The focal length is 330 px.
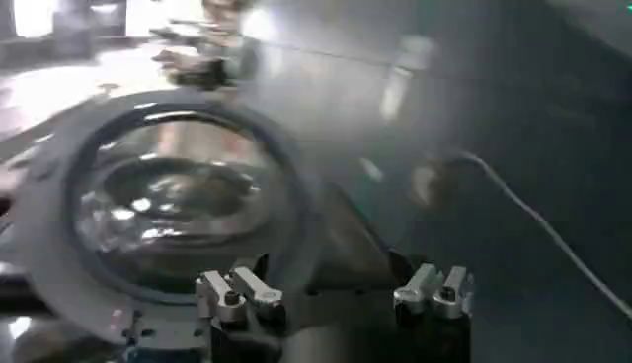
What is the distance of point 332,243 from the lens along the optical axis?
925mm
